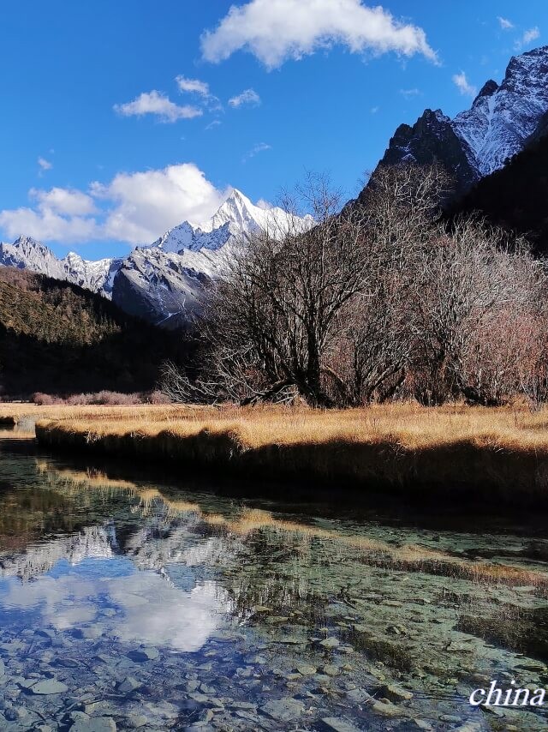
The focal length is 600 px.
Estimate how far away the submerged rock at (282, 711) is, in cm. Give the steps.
Edges: (259, 710), (304, 707)
Real size ≈ 33.9 cm
Size in the image = √((304 - 259)² + (710 - 707)²) = 45 px
Depth = focal length × real size / size in the image = 600 × 33.9 / 45 = 452.0 cm
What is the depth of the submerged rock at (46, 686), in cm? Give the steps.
Edges: (30, 690), (66, 685)
Real size ≈ 30.1 cm
Size in the image = √((66 - 30)² + (690 - 685)²) = 36 px
Depth = focal length × real size / size in the image = 600 × 30.1 / 36 = 501.7 cm
